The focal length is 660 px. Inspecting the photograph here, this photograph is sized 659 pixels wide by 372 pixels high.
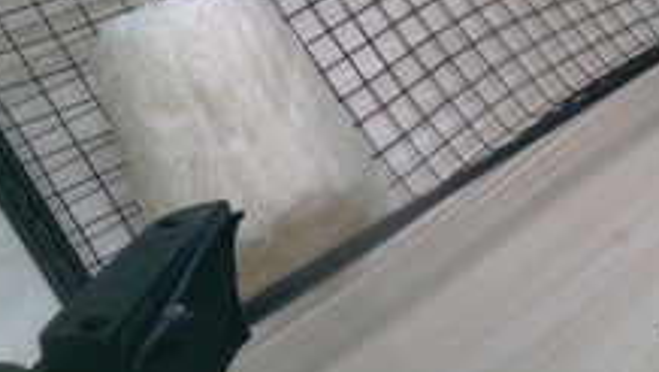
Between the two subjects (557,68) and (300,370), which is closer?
(300,370)

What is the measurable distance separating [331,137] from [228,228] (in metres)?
0.081

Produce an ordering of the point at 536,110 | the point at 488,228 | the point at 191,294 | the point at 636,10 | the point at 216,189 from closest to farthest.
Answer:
the point at 191,294, the point at 216,189, the point at 488,228, the point at 536,110, the point at 636,10

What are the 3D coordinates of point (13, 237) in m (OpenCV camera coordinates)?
(-0.096, 0.016, 0.211)

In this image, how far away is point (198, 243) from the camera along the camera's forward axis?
8.8cm

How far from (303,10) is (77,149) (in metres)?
0.099

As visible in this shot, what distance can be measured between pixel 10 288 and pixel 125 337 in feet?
0.518

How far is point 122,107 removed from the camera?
0.181 metres

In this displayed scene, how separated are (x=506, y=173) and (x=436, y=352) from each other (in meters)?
0.077

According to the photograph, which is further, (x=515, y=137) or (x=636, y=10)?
(x=636, y=10)

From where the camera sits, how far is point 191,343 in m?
0.082

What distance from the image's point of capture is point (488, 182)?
0.254 m

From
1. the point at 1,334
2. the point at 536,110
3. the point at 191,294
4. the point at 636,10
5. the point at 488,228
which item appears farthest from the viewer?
the point at 636,10

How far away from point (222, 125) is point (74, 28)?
0.303ft

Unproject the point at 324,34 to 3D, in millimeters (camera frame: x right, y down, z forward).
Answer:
(-1, -59, 259)

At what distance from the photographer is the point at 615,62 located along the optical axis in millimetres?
289

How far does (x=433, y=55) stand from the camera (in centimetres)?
26.7

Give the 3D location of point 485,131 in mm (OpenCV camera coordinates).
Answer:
(63, -22, 261)

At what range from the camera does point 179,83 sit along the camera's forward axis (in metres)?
0.175

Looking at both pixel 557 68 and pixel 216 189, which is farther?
pixel 557 68

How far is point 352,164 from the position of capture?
0.171 metres

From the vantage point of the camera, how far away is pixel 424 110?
0.845 feet

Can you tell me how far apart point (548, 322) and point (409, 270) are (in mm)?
58
